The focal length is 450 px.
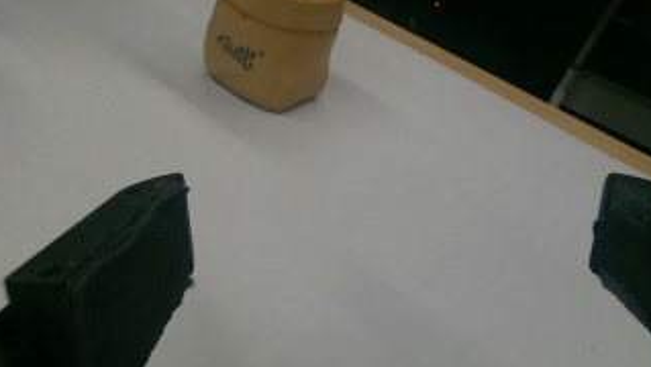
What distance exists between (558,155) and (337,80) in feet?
0.601

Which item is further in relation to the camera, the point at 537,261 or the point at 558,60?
the point at 558,60

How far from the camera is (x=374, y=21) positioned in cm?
52.4

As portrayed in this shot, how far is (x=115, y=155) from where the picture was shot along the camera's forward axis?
22.9 centimetres

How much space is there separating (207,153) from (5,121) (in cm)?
9.9

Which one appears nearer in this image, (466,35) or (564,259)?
(564,259)

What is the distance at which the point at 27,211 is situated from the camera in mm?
193

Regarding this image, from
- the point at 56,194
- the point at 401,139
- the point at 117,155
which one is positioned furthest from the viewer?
the point at 401,139

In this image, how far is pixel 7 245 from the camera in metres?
0.178

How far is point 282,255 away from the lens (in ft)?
0.663

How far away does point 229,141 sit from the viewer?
0.257 m

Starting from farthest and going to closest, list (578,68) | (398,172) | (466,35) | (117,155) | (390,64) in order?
(466,35)
(578,68)
(390,64)
(398,172)
(117,155)

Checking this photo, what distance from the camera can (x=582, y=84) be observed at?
4.832ft

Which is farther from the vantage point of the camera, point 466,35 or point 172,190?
point 466,35

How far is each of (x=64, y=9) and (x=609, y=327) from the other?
1.346 feet

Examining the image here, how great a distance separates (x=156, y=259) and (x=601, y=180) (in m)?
0.340

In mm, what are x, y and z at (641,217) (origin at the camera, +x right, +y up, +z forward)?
(55, -6, 74)

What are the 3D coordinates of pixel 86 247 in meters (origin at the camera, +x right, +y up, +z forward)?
(-0.034, -0.009, 0.066)

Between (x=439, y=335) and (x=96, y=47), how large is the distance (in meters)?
0.282

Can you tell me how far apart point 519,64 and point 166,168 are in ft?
5.396

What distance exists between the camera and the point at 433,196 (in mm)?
259

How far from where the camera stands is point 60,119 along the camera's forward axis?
24.1cm

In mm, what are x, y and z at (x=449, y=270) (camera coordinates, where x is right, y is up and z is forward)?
(61, -43, 217)
